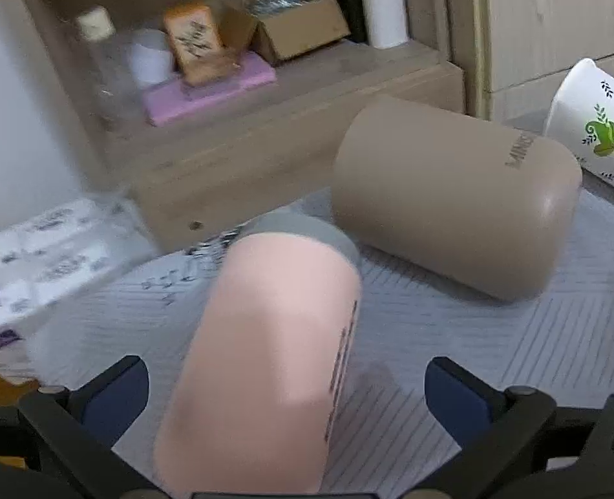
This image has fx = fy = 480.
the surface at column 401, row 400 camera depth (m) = 0.194
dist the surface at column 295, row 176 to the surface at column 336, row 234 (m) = 0.422
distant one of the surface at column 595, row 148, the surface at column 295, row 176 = surface at column 295, row 176
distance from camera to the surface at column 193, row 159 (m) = 0.539
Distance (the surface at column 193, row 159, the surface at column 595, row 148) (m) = 0.427
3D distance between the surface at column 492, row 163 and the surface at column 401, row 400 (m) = 0.104
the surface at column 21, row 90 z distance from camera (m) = 0.719
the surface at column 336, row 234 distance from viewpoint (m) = 0.196
